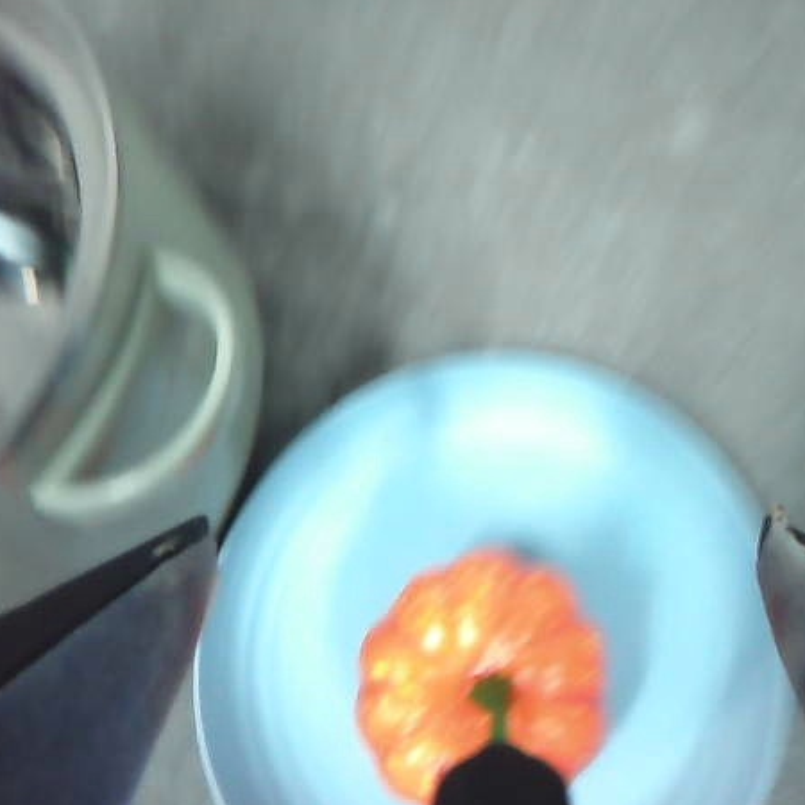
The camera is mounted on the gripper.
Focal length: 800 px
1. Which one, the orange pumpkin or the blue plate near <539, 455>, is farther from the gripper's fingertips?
blue plate
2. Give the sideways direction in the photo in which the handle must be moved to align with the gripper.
right
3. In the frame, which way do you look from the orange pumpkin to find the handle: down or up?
up
